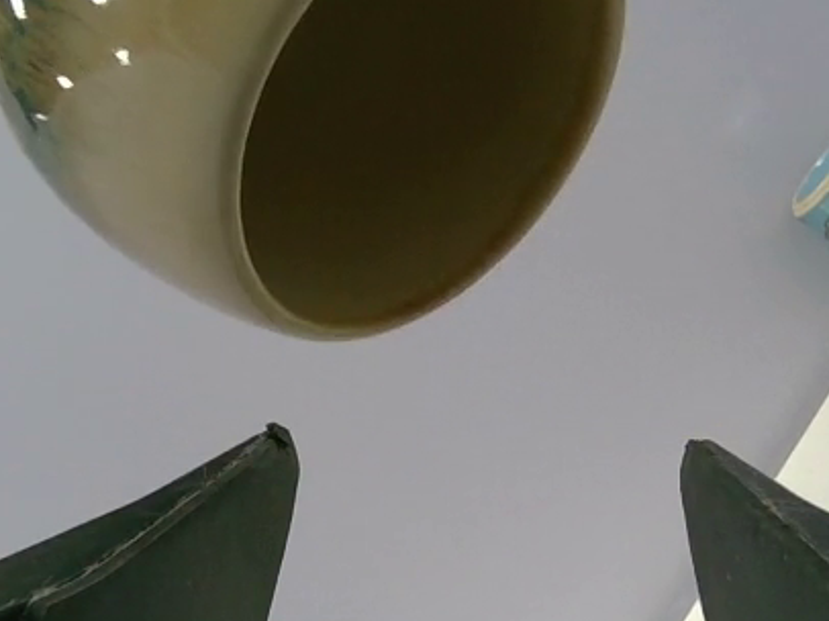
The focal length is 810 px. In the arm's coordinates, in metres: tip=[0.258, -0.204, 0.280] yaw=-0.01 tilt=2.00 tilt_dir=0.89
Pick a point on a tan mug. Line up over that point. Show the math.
Tan mug: pixel (339, 170)
Where the gripper would land: below the picture
Error right in the picture ≈ 0.026 m
Error up in the picture ≈ 0.019 m
Picture right, in the arm's axes = (cos(yaw), sin(yaw)) = (cos(-0.01), sin(-0.01)) = (1.000, -0.010)
Picture up, in the arm's axes = (-sin(yaw), cos(yaw)) = (0.010, 1.000)
Move = error right × picture right + error up × picture up = 0.026 × (1.000, -0.010) + 0.019 × (0.010, 1.000) = (0.026, 0.019) m
Goal = tip + move = (0.258, -0.204) + (0.026, 0.019) = (0.284, -0.185) m
Distance to move = √(0.026² + 0.019²) = 0.032 m
Already lined up (within 0.02 m)? 0.032 ≥ 0.02, so no
